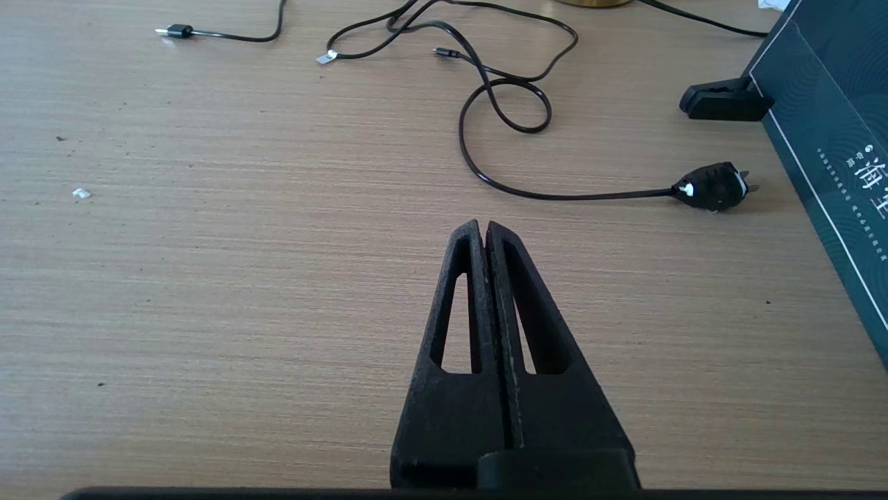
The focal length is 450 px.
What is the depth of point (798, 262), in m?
0.328
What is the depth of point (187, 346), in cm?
27.0
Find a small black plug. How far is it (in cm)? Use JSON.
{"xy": [714, 187], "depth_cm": 33.5}
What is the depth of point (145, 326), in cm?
27.4
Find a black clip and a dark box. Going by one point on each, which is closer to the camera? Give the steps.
Black clip: at (725, 103), depth ≈ 39.4 cm
Dark box: at (832, 139), depth ≈ 32.9 cm
Depths: 32.9 < 39.4
Closer to the camera: dark box
